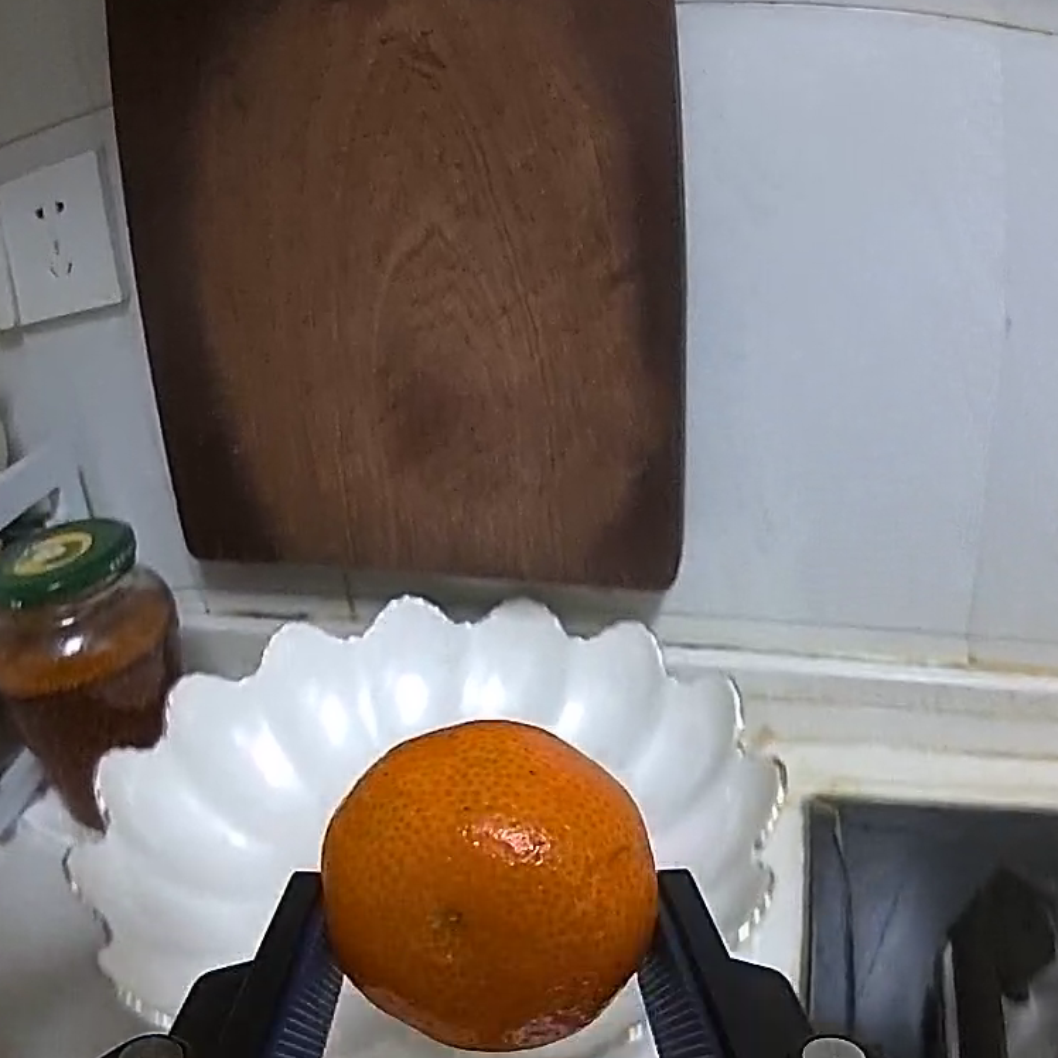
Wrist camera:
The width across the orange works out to 42 mm.
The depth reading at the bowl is 391 mm.
